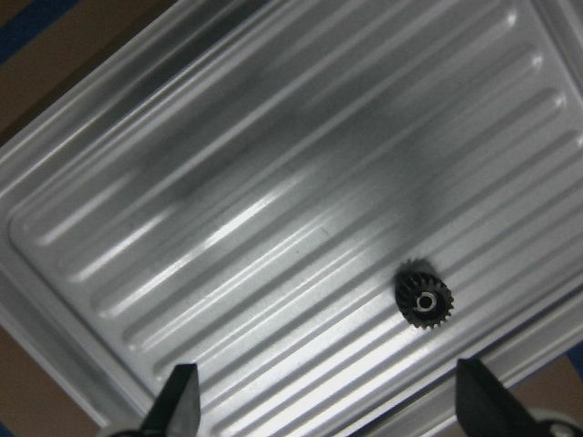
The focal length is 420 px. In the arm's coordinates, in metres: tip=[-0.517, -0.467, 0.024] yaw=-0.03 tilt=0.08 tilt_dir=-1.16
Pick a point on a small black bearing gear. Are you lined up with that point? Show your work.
Small black bearing gear: pixel (424, 298)
Where the gripper would land: (319, 345)
Offset right in the image ≈ 0.041 m
Offset up in the image ≈ 0.024 m
Image right, in the arm's axes = (cos(yaw), sin(yaw)) = (cos(-0.03), sin(-0.03)) = (1.000, -0.030)
Image up, in the arm's axes = (-sin(yaw), cos(yaw)) = (0.030, 1.000)
Move = offset right × image right + offset up × image up = 0.041 × (1.000, -0.030) + 0.024 × (0.030, 1.000) = (0.042, 0.023) m
Target = tip + move = (-0.517, -0.467) + (0.042, 0.023) = (-0.475, -0.444) m
Length of the move = √(0.042² + 0.023²) = 0.048 m
Lined up (within 0.02 m)? 0.048 ≥ 0.02, so no
